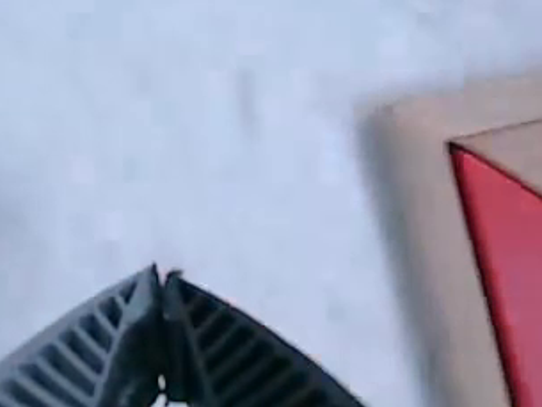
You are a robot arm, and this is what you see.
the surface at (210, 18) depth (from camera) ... 166 millimetres
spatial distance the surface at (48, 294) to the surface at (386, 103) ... 81 millimetres
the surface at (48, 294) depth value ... 162 millimetres
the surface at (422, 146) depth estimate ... 168 millimetres
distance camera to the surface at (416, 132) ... 167 millimetres
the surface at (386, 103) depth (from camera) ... 171 millimetres
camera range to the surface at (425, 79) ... 172 millimetres
